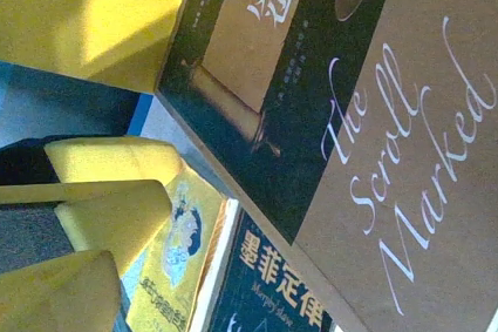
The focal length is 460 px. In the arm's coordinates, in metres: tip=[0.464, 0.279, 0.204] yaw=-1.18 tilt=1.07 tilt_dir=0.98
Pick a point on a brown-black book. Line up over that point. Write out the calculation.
Brown-black book: pixel (425, 86)
Where the gripper would land: (400, 271)
Error right in the picture ~ 0.016 m
Error up in the picture ~ 0.042 m
Picture right, in the arm's axes = (cos(yaw), sin(yaw)) = (cos(-1.18), sin(-1.18)) = (0.381, -0.925)
Picture up, in the arm's axes = (-sin(yaw), cos(yaw)) = (0.925, 0.381)
Move = error right * picture right + error up * picture up = 0.016 * (0.381, -0.925) + 0.042 * (0.925, 0.381) = (0.045, 0.001) m
Target = tip + move = (0.464, 0.279) + (0.045, 0.001) = (0.509, 0.280) m
Length of the move = sqrt(0.045**2 + 0.001**2) = 0.045 m
Lined up already (within 0.02 m)? 0.045 >= 0.02, so no
